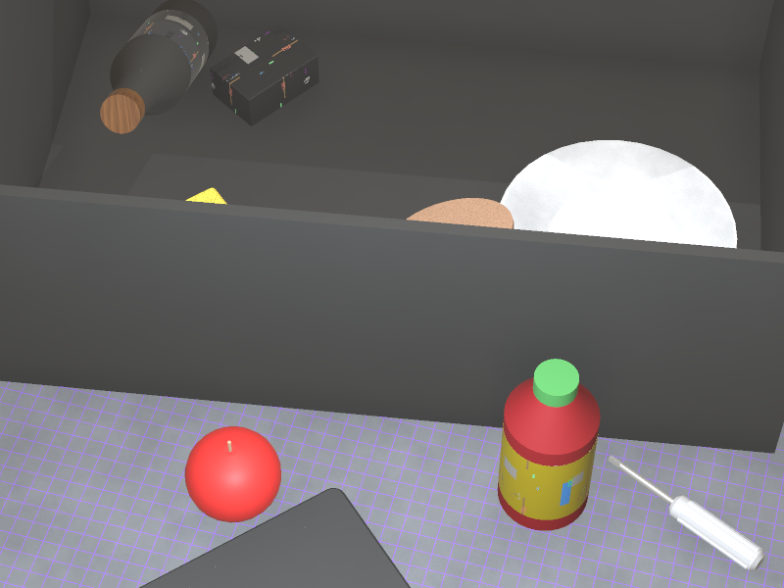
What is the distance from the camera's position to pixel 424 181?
5.036ft

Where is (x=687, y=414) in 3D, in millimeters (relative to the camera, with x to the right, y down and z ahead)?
(212, 86, 1352)

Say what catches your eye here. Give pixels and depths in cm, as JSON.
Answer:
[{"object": "bottle", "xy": [159, 64], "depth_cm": 144.9}]

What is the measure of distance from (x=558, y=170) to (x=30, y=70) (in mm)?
426

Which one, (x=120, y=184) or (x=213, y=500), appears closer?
(x=213, y=500)

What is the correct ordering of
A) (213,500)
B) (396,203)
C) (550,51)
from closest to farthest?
(213,500) → (396,203) → (550,51)

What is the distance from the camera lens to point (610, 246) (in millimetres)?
1215

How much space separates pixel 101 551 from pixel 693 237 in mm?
522

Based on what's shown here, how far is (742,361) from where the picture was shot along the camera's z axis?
129.5cm

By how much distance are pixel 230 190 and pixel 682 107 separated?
0.386 metres

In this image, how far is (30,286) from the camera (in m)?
1.319

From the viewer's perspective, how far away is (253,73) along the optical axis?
156.3cm

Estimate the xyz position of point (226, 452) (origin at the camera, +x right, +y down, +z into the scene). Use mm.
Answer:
(-114, 110, 1306)

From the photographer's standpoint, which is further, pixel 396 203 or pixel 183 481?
pixel 396 203

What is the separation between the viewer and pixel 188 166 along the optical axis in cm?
154.5

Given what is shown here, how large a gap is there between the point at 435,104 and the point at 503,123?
0.060m

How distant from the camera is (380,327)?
131.1 centimetres

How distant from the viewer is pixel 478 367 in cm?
133.6
